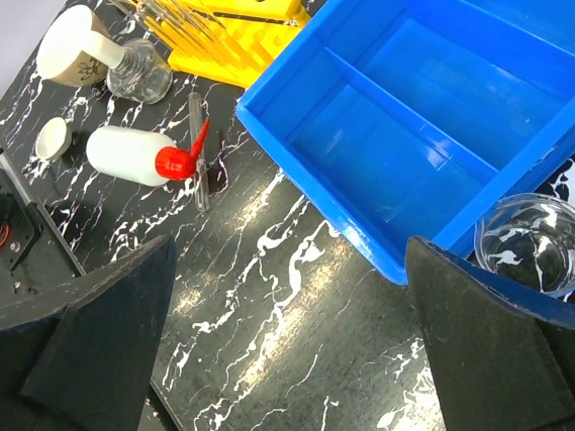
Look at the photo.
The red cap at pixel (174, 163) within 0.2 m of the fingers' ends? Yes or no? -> No.
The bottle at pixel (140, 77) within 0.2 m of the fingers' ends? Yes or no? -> No.
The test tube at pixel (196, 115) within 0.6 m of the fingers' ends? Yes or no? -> Yes.
